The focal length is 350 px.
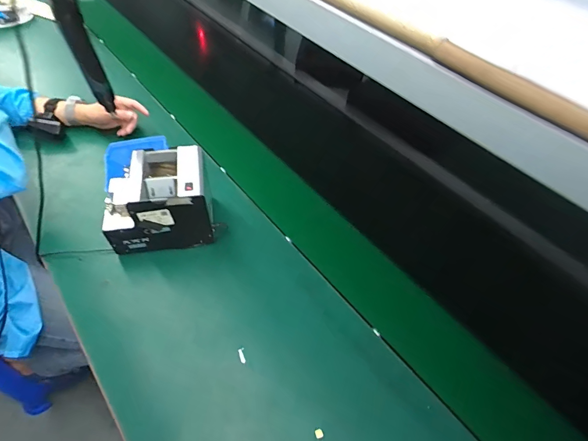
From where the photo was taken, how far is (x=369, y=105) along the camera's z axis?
1069mm

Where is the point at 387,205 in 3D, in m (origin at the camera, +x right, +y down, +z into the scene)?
(0.273, -0.044, 1.009)

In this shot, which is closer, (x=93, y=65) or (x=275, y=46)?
(x=93, y=65)

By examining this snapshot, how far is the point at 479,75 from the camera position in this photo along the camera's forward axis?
27.0cm

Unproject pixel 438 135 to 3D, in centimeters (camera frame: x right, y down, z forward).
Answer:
(36.0, -21.2, 86.6)

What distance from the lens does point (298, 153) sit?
1.41m

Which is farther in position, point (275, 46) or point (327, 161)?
point (275, 46)

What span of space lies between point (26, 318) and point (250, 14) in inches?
85.07

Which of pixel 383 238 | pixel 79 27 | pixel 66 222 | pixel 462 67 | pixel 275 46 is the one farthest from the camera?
pixel 275 46

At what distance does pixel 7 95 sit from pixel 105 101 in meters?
0.44

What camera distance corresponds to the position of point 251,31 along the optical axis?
7.366 ft

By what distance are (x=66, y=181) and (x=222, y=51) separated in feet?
6.37

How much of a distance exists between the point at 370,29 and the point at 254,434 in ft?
1.82

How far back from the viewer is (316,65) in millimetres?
1191

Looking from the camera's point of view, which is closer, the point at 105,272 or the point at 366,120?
the point at 105,272

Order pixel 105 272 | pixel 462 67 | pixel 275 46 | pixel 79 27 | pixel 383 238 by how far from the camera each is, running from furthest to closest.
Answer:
1. pixel 275 46
2. pixel 383 238
3. pixel 105 272
4. pixel 79 27
5. pixel 462 67

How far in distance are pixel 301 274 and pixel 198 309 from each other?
215mm

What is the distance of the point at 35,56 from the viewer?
120.9 centimetres

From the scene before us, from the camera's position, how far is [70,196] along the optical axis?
792 mm

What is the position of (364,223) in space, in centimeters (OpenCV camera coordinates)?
(22.4, 0.9, 110.2)

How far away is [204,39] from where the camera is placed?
2.53 m

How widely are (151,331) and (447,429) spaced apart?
0.51m

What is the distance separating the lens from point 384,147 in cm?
109.9
